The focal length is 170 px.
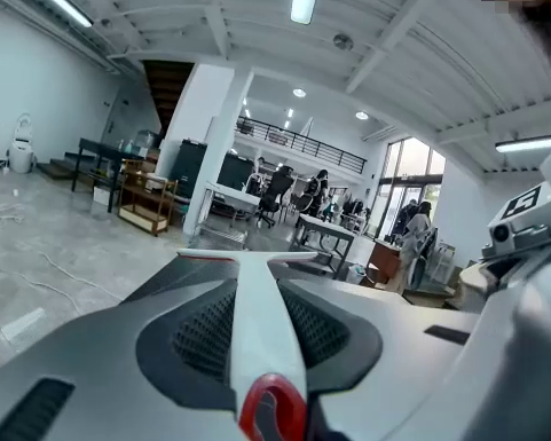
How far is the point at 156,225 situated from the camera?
1.778 m

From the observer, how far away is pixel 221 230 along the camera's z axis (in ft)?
7.359

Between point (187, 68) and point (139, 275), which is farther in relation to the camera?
point (187, 68)

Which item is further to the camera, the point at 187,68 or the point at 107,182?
the point at 187,68

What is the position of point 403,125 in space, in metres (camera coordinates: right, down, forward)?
(2.072, -1.399, 2.180)

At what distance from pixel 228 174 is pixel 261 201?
0.743 meters

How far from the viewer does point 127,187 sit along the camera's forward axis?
175.1cm

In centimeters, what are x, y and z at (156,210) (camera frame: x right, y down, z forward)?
(-171.3, -10.5, 215.9)

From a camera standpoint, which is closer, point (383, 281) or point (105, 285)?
point (105, 285)

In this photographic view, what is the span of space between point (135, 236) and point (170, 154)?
1.437 metres

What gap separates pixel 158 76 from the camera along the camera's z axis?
2246 millimetres

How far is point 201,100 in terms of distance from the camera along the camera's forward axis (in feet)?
7.630

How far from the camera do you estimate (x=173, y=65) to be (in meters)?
2.097

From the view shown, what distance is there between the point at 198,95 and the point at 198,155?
1.093m

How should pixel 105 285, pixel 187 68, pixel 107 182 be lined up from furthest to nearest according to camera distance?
pixel 187 68
pixel 107 182
pixel 105 285

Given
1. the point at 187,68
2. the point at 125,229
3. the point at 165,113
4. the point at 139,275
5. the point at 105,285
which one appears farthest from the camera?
the point at 165,113

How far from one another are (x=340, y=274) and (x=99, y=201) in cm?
379.6

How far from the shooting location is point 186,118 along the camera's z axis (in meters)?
2.256

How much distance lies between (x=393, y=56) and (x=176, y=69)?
3.566 metres

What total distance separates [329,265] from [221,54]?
3512 millimetres

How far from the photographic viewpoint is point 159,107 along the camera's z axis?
2922 millimetres

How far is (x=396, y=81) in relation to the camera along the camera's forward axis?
1.638m

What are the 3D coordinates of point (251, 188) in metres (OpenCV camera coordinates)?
(-0.358, -0.478, 2.540)
